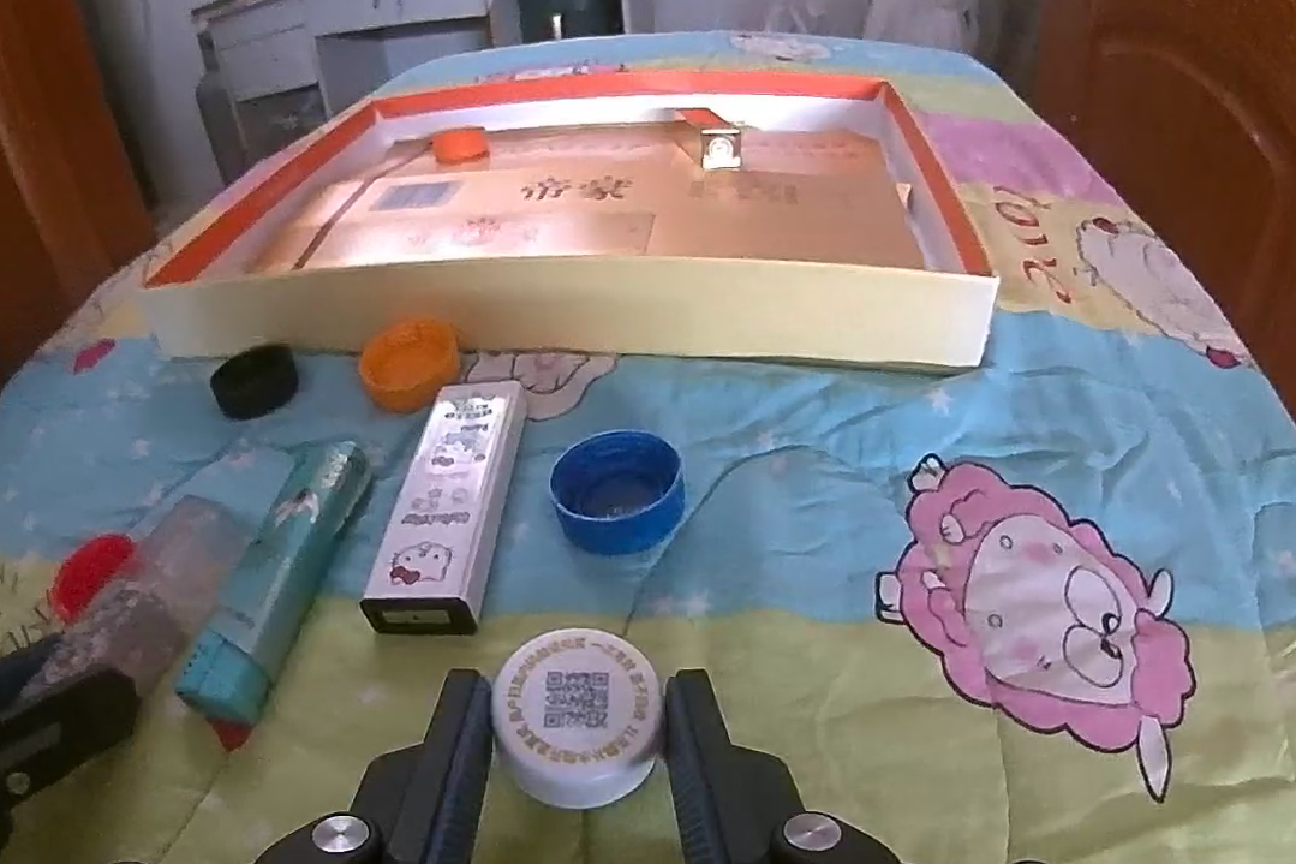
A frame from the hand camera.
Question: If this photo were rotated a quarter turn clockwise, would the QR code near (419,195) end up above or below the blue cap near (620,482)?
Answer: Above

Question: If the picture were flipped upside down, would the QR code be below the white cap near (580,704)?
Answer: Yes

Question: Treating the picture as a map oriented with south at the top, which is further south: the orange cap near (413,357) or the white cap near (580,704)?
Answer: The orange cap

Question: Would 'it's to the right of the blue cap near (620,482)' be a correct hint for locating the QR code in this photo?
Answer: No

